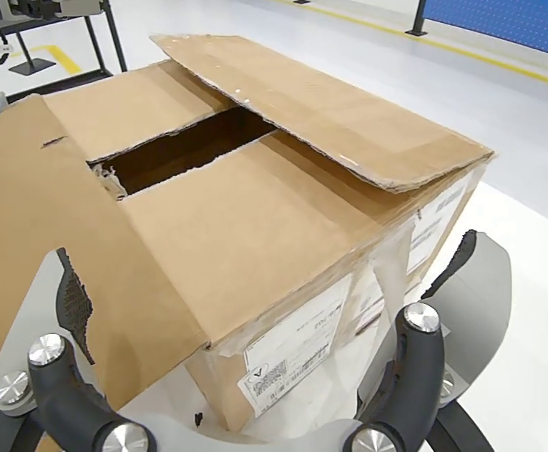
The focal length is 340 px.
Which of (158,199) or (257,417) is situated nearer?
(158,199)

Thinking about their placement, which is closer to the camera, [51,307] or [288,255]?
[51,307]

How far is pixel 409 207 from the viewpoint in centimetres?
21.1

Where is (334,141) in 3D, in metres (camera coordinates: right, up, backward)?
(0.036, 0.054, -0.220)

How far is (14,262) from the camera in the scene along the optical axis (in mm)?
185

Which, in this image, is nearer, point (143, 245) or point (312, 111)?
point (143, 245)

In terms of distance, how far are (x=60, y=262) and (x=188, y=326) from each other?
0.222ft

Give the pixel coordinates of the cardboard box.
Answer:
(253, 223)

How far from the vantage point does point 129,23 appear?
118.76 inches

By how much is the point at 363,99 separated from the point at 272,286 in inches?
7.55

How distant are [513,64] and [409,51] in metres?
0.735

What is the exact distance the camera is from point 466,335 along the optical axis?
3.29 inches

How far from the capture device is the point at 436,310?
87 millimetres

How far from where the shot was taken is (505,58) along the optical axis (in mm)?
2438

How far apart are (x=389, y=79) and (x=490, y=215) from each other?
6.770 feet

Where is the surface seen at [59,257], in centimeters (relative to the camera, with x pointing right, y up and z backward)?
(-6.8, -1.0, -10.5)

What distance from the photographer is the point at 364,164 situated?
202mm

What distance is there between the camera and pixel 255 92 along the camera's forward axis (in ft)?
0.900
